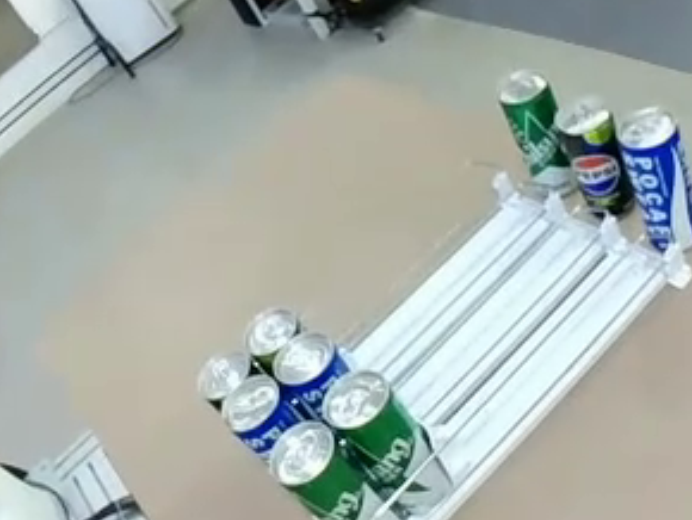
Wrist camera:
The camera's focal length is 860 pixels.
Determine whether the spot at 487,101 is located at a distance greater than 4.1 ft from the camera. Yes.
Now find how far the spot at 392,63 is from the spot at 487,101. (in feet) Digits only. 1.8
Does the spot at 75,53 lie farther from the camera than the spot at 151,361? Yes.
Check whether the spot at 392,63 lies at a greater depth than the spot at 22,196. No.
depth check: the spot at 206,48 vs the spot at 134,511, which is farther spot at 206,48
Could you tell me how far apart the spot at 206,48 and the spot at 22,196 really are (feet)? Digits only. 3.6
